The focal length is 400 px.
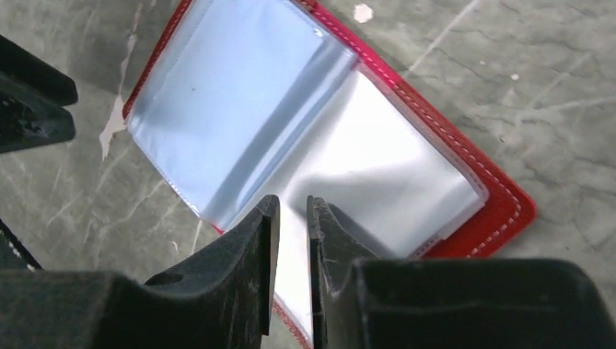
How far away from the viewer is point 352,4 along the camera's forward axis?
5.58 inches

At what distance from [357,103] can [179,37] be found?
0.087 metres

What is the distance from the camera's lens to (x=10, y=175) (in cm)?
28.3

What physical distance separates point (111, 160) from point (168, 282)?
172 millimetres

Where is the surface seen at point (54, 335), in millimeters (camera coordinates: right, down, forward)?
(-20, 12, 31)

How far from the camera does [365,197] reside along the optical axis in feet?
0.469

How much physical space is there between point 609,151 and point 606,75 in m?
0.021

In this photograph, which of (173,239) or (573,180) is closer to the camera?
(573,180)

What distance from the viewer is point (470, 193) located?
126 mm

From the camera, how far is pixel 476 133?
0.126m

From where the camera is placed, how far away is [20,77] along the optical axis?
18.4 cm

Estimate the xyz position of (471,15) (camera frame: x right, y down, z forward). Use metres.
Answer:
(0.051, -0.050, 0.123)

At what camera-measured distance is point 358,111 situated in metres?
0.140

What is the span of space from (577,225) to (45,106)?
0.189 m

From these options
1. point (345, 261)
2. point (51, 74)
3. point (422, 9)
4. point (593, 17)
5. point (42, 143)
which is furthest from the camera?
point (51, 74)

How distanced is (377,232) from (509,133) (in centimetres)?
5.4

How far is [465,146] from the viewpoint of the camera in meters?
0.128

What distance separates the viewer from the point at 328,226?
0.109 meters

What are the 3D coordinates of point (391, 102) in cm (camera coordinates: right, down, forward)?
(2.9, -2.5, 13.6)

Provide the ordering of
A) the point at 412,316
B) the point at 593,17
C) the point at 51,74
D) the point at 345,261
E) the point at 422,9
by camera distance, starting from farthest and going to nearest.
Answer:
the point at 51,74, the point at 422,9, the point at 593,17, the point at 345,261, the point at 412,316

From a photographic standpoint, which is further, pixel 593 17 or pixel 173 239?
pixel 173 239

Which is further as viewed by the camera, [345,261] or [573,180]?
[573,180]
